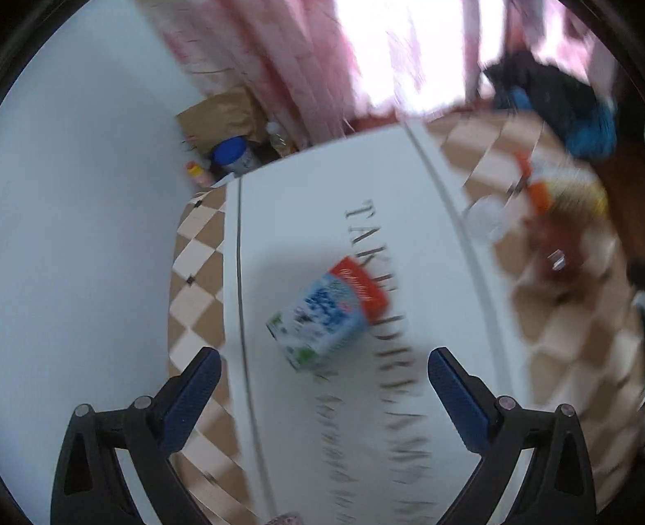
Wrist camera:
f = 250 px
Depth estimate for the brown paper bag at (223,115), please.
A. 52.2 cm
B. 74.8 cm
B. 74.8 cm
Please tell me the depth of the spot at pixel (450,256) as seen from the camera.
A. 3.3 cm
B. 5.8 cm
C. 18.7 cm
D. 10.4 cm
C. 18.7 cm
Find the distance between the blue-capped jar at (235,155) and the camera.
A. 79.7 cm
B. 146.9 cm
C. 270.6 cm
A. 79.7 cm
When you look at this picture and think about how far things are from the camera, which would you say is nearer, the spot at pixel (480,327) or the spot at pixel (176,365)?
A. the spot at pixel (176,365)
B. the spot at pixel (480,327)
B. the spot at pixel (480,327)
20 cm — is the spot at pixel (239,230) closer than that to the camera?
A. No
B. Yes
A. No
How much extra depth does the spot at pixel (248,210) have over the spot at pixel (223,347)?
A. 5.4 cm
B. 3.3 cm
A. 5.4 cm
